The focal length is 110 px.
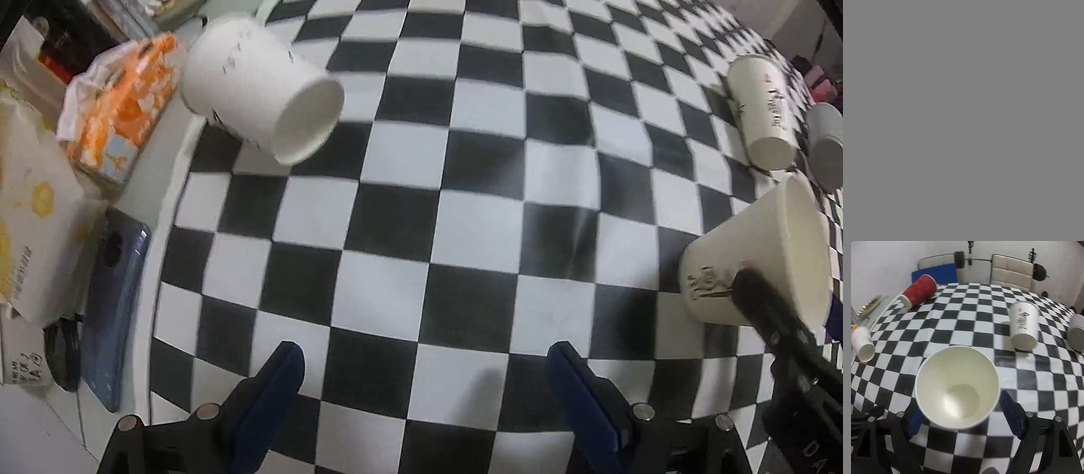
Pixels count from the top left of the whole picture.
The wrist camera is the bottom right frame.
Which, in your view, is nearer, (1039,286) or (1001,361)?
(1001,361)

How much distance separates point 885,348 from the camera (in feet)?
0.74

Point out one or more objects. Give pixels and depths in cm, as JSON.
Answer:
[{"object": "printed white cup", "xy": [1024, 326], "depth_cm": 17.3}, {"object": "white paper cup", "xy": [957, 386], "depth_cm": 13.4}, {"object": "red cup", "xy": [919, 291], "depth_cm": 28.4}, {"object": "checkered counter", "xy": [1046, 384], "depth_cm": 17.1}]

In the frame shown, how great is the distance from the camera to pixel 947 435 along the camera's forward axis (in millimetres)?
134

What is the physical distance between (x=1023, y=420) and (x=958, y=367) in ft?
0.28

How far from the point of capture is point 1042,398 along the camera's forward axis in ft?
0.52

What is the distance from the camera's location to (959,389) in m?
0.13

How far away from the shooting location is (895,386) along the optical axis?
17.4 cm

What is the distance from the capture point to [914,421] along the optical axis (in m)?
0.07

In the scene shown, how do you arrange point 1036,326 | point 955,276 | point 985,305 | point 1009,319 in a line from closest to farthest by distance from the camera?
point 1036,326, point 1009,319, point 985,305, point 955,276

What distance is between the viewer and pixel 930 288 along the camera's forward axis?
0.30 m

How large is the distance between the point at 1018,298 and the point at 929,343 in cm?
34.4

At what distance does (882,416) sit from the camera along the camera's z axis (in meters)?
0.14

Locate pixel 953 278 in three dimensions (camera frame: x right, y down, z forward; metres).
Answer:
(-0.134, -0.787, 0.880)

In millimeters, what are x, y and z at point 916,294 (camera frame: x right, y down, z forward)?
(-157, -200, 282)

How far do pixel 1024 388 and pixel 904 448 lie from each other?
0.621ft

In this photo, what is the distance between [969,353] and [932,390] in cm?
5.5

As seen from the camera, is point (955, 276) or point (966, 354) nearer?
point (966, 354)
